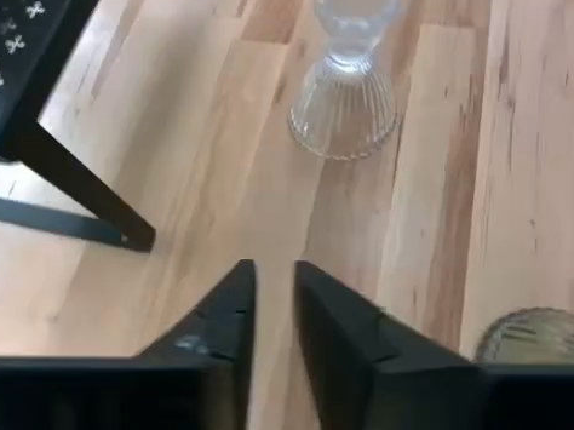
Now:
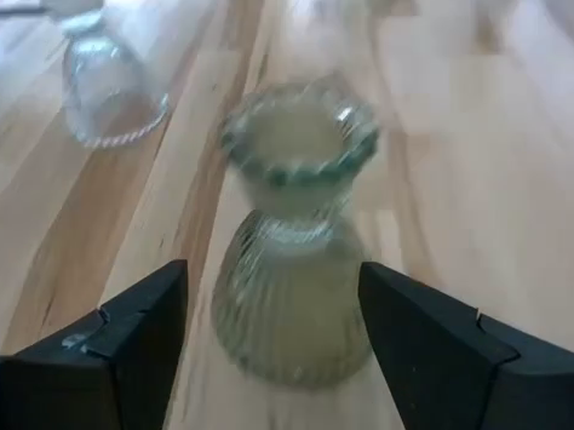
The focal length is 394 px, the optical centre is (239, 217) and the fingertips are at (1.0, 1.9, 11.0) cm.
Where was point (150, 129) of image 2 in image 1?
[381, 144]
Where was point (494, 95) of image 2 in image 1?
out of view
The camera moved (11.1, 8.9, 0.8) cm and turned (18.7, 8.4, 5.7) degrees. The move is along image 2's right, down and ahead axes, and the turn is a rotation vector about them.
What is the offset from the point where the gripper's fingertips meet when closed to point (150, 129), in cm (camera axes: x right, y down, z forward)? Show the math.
In image 1: (381, 144)
Lens distortion: small
With the camera's turn undone = (381, 144) rotated by (-18.7, -8.4, -5.7) degrees = (316, 264)
Disparity in x = 316 − 150 = 166 px
Pixels from centre = 316 − 239 = 77 px
Depth = (focal length × move right − pixels from centre × move ahead) ÷ disparity = (394 × 11.1 − 77 × 0.8) ÷ 166 = (4373.4 − 61.6) ÷ 166 = 4311.8 ÷ 166 = 26.0 cm
Right of the camera = (x − centre x) × depth ÷ focal length = (150 − 239) × 26.0 ÷ 394 = -5.9 cm
Down from the camera = (y − centre y) × depth ÷ focal length = (129 − 217) × 26.0 ÷ 394 = -5.8 cm
Offset = (right, down, depth) − fingertips = (-5.9, -5.8, 26.0) − (1.0, 1.9, 11.0) = (-6.9, -7.7, 15.0) cm
If I closed now, would that point be between the fingertips? no
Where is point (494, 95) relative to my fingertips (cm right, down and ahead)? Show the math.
In image 1: out of view, so can't triangulate
Estimated depth ≈ 24.3 cm
Right of the camera ≈ 16.0 cm
Down from the camera ≈ -7.7 cm
Offset = (right, down, depth) − fingertips = (16.0, -7.7, 24.3) − (1.0, 1.9, 11.0) = (15.0, -9.6, 13.3) cm
If I closed now, would that point be between the fingertips? no
